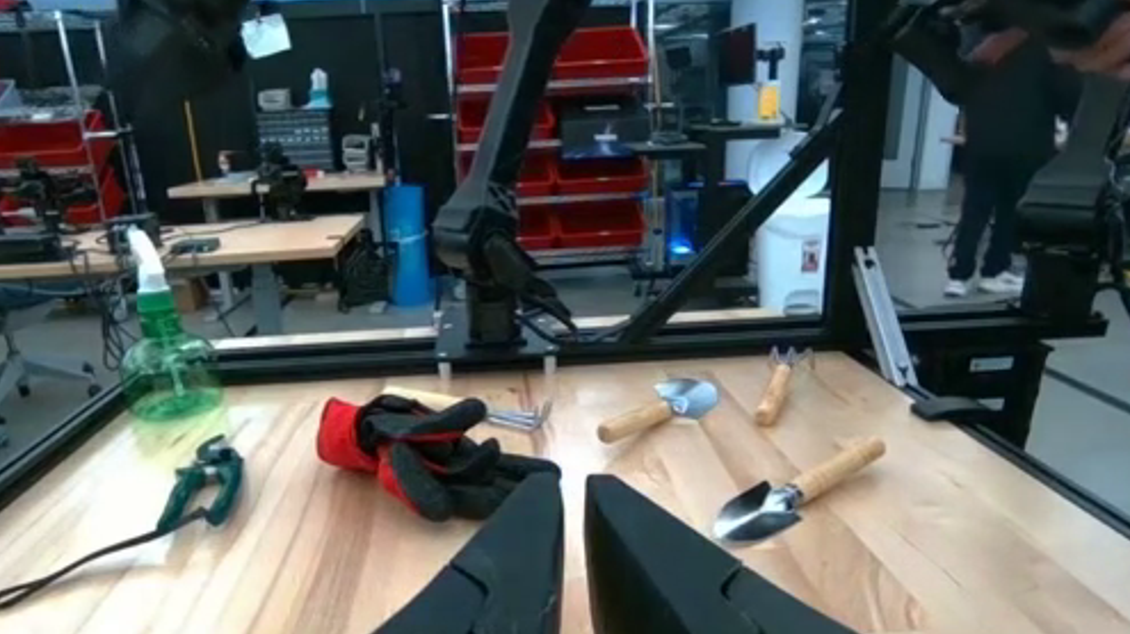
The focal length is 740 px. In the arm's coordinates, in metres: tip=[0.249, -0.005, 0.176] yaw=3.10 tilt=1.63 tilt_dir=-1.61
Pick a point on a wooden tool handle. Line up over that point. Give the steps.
Wooden tool handle: at (825, 477)
Where the gripper would land: below the image
Error right in the image ~ 0.189 m
Error up in the image ~ 0.348 m
Image right, in the arm's axes = (cos(yaw), sin(yaw)) = (cos(3.10), sin(3.10)) = (-0.999, 0.042)
Image up, in the arm's axes = (-sin(yaw), cos(yaw)) = (-0.042, -0.999)
Move = error right * image right + error up * image up = 0.189 * (-0.999, 0.042) + 0.348 * (-0.042, -0.999) = (-0.203, -0.340) m
Target = tip + move = (0.249, -0.005) + (-0.203, -0.340) = (0.046, -0.345) m
Length of the move = sqrt((-0.203)**2 + (-0.340)**2) = 0.396 m
Lined up to begin with (within 0.02 m)? 0.396 >= 0.02, so no
